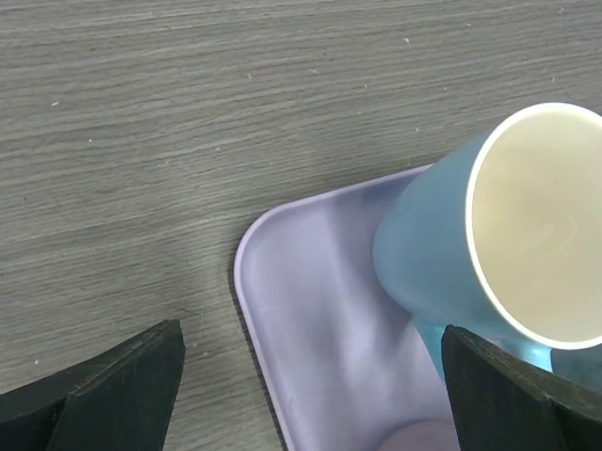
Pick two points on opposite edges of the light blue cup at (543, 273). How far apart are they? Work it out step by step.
Real span ≈ 7.9 cm
Edge pixels: (464, 146), (589, 346)
Span in pixels = √((589 − 464)² + (346 − 146)²) = 236 px
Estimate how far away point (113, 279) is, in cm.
20.8
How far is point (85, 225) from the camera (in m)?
0.21
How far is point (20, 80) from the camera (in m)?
0.20
